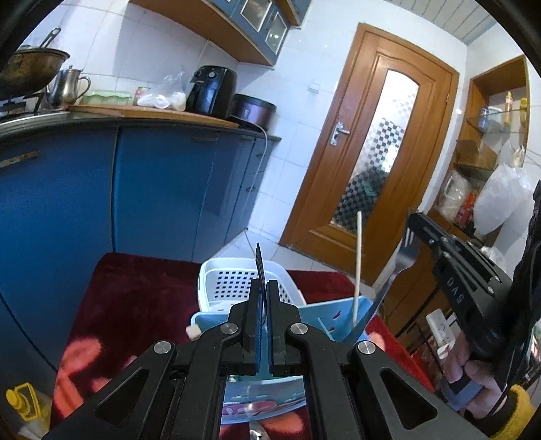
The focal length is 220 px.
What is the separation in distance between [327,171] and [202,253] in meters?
1.00

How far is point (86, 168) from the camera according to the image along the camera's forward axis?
324mm

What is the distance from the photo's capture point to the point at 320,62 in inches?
48.34

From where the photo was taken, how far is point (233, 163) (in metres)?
1.03

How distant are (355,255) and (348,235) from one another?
6.79 inches

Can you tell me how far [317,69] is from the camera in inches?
49.36

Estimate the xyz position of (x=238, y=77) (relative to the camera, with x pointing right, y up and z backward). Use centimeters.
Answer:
(-24.4, 112.5, -142.4)

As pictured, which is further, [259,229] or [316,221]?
[259,229]

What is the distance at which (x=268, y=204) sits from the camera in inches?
66.12

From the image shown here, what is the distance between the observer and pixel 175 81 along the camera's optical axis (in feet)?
2.44

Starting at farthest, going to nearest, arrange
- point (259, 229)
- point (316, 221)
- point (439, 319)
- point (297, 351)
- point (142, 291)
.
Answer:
point (259, 229) → point (316, 221) → point (439, 319) → point (142, 291) → point (297, 351)

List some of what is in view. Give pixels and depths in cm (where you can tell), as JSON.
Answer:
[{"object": "white perforated basket", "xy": [236, 287], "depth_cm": 32.2}, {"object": "metal fork", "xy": [401, 266], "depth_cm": 18.5}, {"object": "pale chopstick", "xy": [357, 266]}, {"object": "light blue utensil caddy", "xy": [326, 317], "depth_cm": 20.9}, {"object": "wooden door", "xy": [372, 164], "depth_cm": 137.1}, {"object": "red cloth", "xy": [138, 298], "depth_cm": 27.0}]

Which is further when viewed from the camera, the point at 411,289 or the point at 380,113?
the point at 380,113

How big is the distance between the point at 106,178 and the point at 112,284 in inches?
10.67

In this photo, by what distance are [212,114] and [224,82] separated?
18.3 cm

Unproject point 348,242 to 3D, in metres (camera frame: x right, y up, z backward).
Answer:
(0.601, -0.171, -1.581)

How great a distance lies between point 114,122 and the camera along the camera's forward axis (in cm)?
33.9

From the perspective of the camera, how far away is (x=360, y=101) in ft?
4.09
